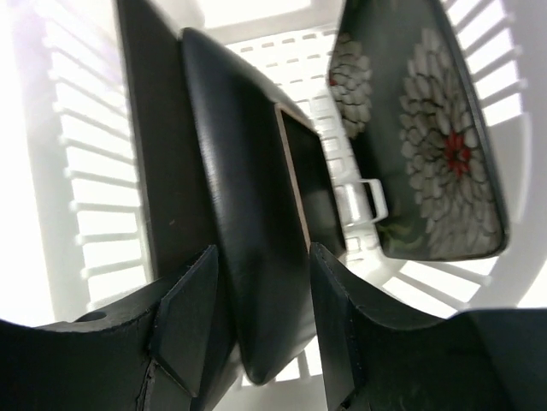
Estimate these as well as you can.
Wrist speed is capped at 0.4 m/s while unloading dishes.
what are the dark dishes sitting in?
a white slotted plastic rack or basket
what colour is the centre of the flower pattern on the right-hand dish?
red
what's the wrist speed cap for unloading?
0.4 m/s
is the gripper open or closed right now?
open
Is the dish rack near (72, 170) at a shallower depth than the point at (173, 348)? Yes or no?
no
